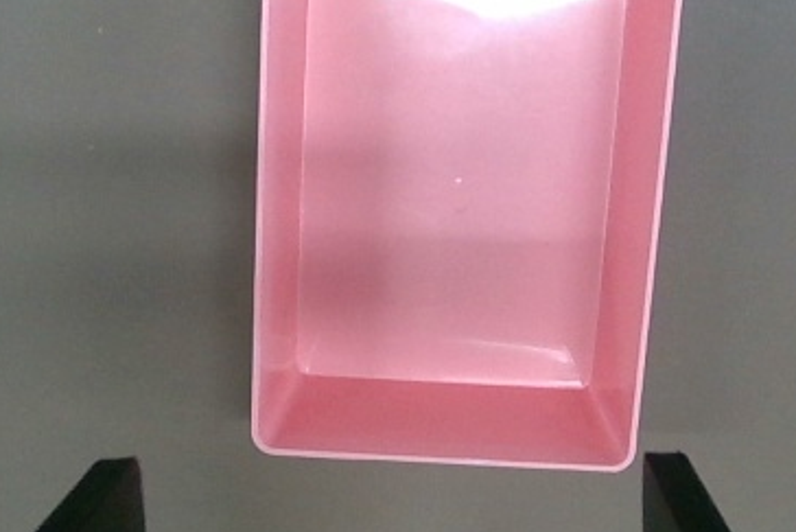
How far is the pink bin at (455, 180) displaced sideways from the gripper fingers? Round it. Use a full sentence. With respect to the gripper tips, the lateral displacement of the pink bin at (455, 180) is 0.02m to the right.
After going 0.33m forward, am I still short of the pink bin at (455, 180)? Yes
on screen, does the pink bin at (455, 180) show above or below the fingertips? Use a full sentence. In the image, the pink bin at (455, 180) is above the fingertips.
